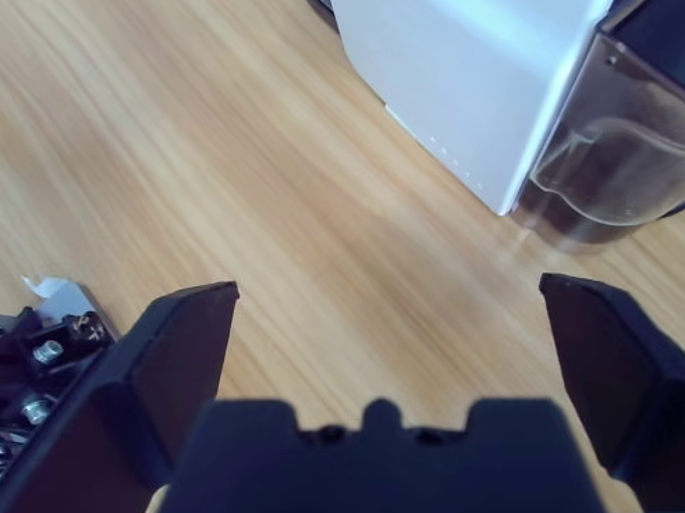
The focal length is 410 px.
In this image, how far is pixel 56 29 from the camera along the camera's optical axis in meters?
0.427

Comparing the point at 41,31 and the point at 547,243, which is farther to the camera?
the point at 41,31

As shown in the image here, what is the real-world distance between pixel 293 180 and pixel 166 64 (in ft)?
0.530

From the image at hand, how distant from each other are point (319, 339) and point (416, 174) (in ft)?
0.467

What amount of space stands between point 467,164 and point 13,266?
0.377 meters

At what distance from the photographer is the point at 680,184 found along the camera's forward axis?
162 millimetres

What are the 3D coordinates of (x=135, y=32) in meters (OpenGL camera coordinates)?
(-0.181, 0.197, -0.404)

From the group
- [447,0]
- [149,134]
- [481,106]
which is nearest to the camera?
[447,0]

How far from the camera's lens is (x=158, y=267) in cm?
34.0

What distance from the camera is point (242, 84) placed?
0.366 metres

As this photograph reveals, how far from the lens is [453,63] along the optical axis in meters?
0.207

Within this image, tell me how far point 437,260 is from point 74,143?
32.7 centimetres

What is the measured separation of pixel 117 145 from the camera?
0.377 m

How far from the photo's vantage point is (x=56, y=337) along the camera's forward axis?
30.7cm

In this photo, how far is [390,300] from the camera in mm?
293

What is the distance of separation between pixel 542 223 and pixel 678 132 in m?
0.131

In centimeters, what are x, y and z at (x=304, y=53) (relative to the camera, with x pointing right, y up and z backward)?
(-3.0, 16.4, -36.1)

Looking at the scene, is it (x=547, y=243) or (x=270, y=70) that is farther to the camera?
(x=270, y=70)

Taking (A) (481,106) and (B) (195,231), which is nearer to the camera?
(A) (481,106)

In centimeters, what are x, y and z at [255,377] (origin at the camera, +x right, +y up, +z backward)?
(-6.3, -8.8, -30.0)

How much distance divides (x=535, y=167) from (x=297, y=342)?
0.633 ft

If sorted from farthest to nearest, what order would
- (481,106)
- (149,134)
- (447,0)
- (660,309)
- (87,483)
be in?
(149,134) → (660,309) → (481,106) → (447,0) → (87,483)

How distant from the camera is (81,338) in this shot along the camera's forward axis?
29.8cm
